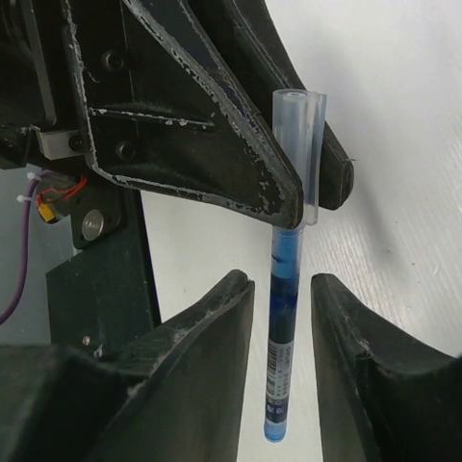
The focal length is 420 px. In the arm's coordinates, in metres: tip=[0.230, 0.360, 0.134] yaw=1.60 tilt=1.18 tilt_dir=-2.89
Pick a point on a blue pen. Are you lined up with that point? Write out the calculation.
Blue pen: at (297, 103)
Where the gripper would land if it went straight down: (379, 303)
Gap right in the picture ≈ 0.030 m, after correcting for the viewing angle (in raw pixels, the point is left of the landing spot)
Gap up in the picture ≈ 0.039 m
Picture right, in the arm's axes = (cos(yaw), sin(yaw)) = (cos(1.60), sin(1.60)) = (-0.029, 1.000)
Picture up, in the arm's axes = (-sin(yaw), cos(yaw)) = (-1.000, -0.029)
Move = gap right × picture right + gap up × picture up = 0.030 × (-0.029, 1.000) + 0.039 × (-1.000, -0.029) = (-0.040, 0.029) m
Goal = tip + move = (0.230, 0.360) + (-0.040, 0.029) = (0.190, 0.389) m
Distance to move = √((-0.040)² + 0.029²) = 0.049 m
Lined up (within 0.02 m)? 0.049 ≥ 0.02, so no
